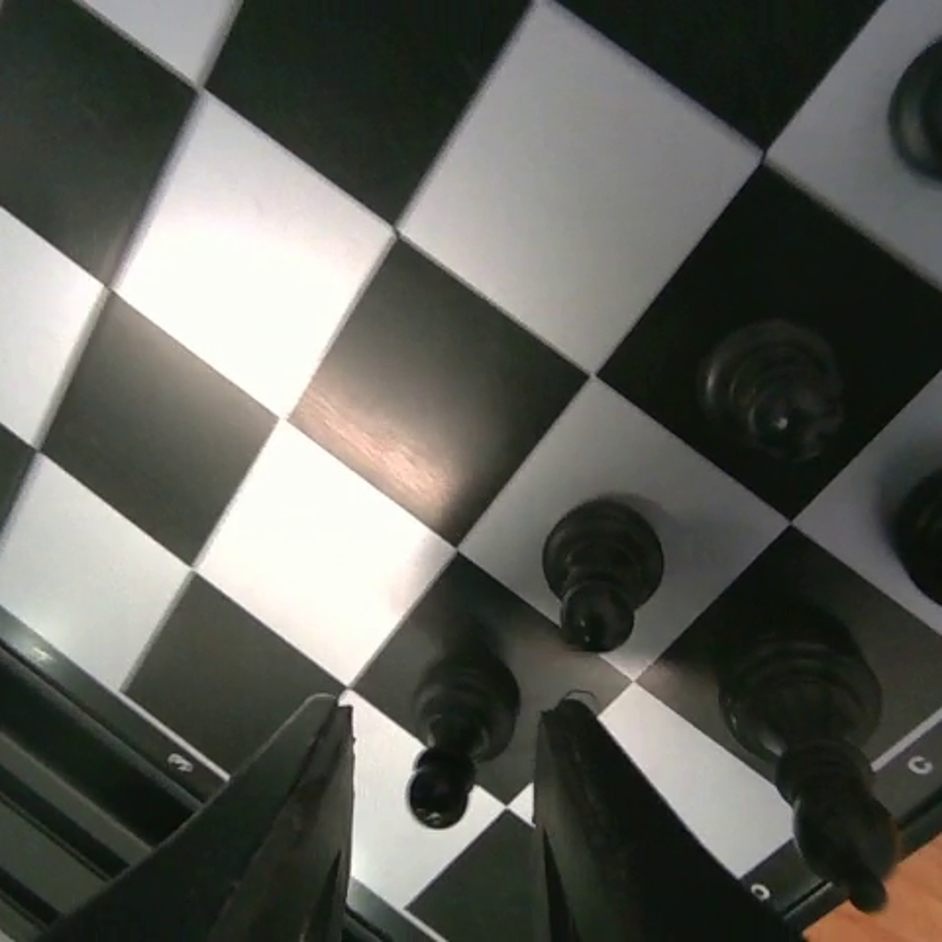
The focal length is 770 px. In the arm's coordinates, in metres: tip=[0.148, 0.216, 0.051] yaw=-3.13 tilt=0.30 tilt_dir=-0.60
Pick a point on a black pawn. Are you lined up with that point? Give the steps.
Black pawn: at (601, 554)
Going straight down, the gripper lands at: (481, 669)
Gap right in the picture: about 0.016 m
Gap up in the picture: about 0.023 m
Picture right, in the arm's axes = (cos(yaw), sin(yaw)) = (cos(-3.13), sin(-3.13)) = (-1.000, -0.012)
Picture up, in the arm's axes = (-sin(yaw), cos(yaw)) = (0.012, -1.000)
Move = gap right * picture right + gap up * picture up = 0.016 * (-1.000, -0.012) + 0.023 * (0.012, -1.000) = (-0.016, -0.023) m
New position = tip + move = (0.148, 0.216) + (-0.016, -0.023) = (0.132, 0.193) m
Length of the move = sqrt((-0.016)^2 + (-0.023)^2) = 0.028 m
Lined up (within 0.02 m)? 0.028 >= 0.02, so no
